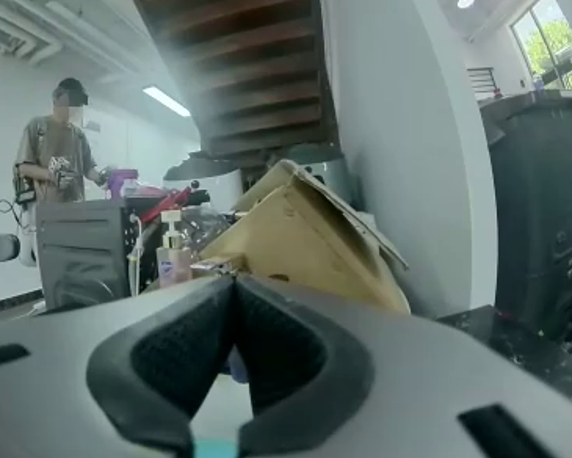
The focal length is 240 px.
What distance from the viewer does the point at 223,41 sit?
134.1 cm

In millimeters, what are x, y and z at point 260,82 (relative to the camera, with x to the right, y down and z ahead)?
(-172, -1192, 1684)

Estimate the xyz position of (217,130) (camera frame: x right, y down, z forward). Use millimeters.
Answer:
(-661, -943, 2091)

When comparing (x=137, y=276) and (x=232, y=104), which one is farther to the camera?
(x=232, y=104)

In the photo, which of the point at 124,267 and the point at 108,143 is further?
the point at 108,143

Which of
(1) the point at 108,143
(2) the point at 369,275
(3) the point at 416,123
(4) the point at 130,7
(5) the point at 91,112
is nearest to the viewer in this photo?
(2) the point at 369,275

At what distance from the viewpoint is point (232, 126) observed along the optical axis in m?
2.08

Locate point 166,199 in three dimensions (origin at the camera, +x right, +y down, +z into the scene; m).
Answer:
(-0.377, -0.080, 0.691)

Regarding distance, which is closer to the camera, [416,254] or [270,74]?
[416,254]

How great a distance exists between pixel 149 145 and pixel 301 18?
8.633 feet

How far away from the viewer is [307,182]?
1.173 ft

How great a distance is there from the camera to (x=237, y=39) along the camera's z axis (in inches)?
52.63

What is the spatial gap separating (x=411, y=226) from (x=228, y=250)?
2.892ft

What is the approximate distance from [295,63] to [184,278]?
1806 mm

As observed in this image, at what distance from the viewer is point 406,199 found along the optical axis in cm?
104.0

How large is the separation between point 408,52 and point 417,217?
63.3 centimetres

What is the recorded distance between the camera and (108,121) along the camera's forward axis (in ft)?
6.85

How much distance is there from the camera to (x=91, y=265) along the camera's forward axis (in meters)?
0.63

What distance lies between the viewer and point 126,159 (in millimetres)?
2438

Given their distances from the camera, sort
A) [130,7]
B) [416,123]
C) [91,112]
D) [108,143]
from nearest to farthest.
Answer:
[416,123]
[130,7]
[91,112]
[108,143]

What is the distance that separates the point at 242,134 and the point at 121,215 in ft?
6.03

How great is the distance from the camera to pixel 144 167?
278.3cm

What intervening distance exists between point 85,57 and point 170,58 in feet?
4.07
